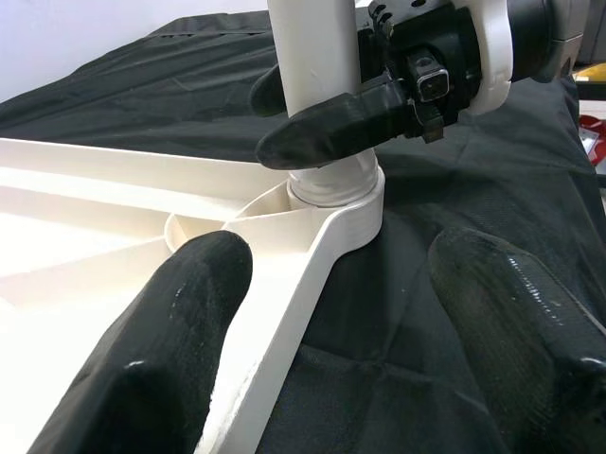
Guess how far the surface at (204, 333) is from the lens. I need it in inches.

The surface at (204, 333) sits about 2.6 in away.

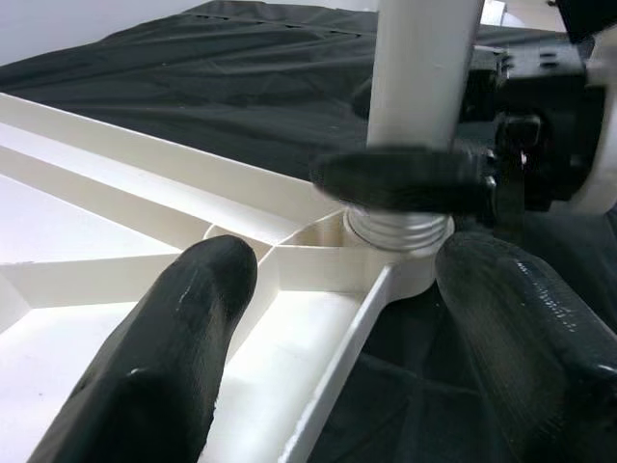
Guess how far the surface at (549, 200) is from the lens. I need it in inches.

The surface at (549, 200) sits about 6.0 in away.

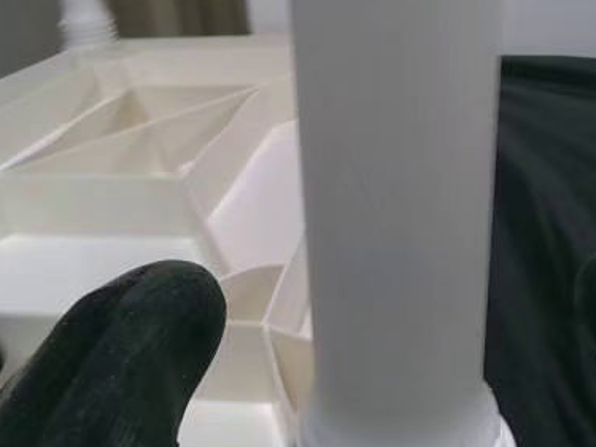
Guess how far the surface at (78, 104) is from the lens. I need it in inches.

The surface at (78, 104) sits about 20.3 in away.

